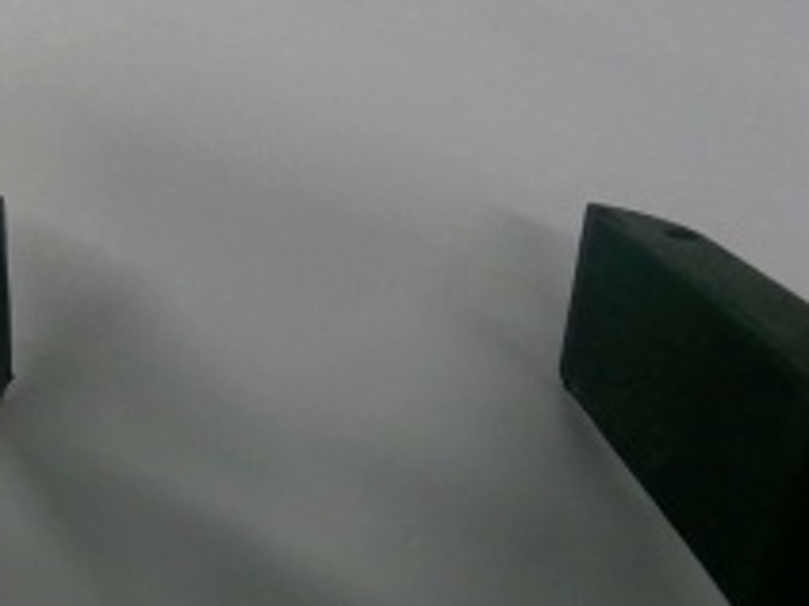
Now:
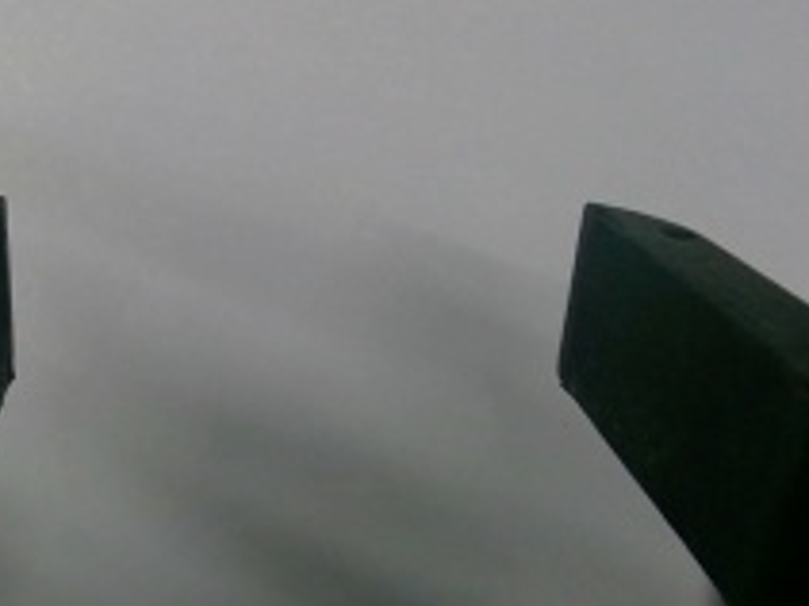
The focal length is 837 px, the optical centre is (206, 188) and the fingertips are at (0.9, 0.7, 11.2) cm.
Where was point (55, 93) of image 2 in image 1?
[44, 89]
